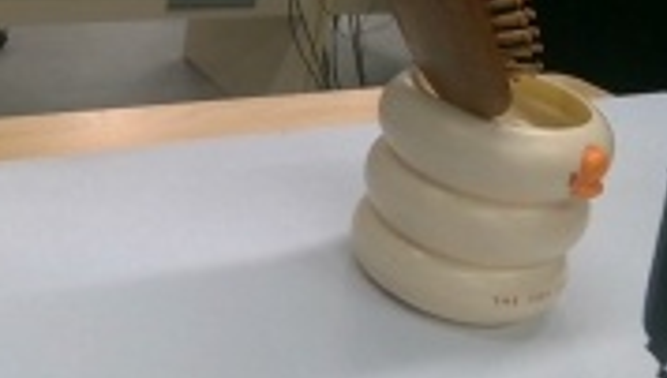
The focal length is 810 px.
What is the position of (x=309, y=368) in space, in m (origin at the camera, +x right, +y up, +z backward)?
(-0.011, -0.073, -0.339)

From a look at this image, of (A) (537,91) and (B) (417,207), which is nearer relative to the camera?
(B) (417,207)

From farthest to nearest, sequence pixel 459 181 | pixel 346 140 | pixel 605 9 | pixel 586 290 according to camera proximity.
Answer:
1. pixel 605 9
2. pixel 346 140
3. pixel 586 290
4. pixel 459 181

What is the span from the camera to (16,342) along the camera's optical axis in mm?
307

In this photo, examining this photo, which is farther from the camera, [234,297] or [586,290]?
[586,290]

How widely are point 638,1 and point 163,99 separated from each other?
3.513ft

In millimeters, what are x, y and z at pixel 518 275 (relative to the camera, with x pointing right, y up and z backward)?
(78, -37, -378)

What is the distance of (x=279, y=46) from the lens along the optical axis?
189.3cm

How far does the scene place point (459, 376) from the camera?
35.8 centimetres

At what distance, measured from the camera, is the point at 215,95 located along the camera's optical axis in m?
2.107

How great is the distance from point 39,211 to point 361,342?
16.9cm

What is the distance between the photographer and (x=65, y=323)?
1.065 feet

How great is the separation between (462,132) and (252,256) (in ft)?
0.394

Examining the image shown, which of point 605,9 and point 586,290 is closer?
point 586,290

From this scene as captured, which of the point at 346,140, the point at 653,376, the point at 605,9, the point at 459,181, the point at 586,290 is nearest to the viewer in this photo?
the point at 459,181

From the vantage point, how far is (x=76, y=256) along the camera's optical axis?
1.205 ft

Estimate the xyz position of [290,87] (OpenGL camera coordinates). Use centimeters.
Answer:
(-10.4, 23.6, -189.5)

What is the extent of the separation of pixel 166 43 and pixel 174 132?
192.7 cm

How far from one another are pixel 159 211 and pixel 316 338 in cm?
11.4

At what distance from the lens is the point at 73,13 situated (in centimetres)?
150.0

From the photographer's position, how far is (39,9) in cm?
145.7

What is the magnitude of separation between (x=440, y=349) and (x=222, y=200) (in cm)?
14.1

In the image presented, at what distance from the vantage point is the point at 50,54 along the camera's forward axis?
83.87 inches
